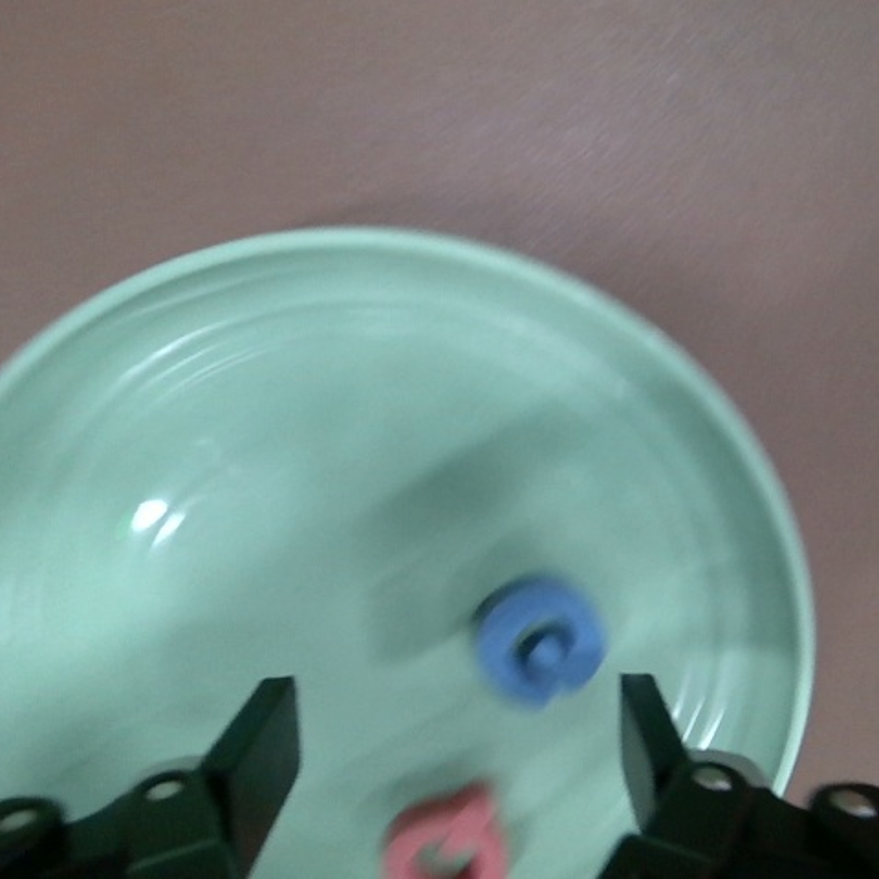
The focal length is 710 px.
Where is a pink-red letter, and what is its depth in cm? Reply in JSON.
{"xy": [442, 835], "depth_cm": 18.5}
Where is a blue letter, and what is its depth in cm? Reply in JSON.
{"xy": [539, 643], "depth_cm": 17.2}
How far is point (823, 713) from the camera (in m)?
0.191
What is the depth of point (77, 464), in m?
0.159
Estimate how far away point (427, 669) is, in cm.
17.8
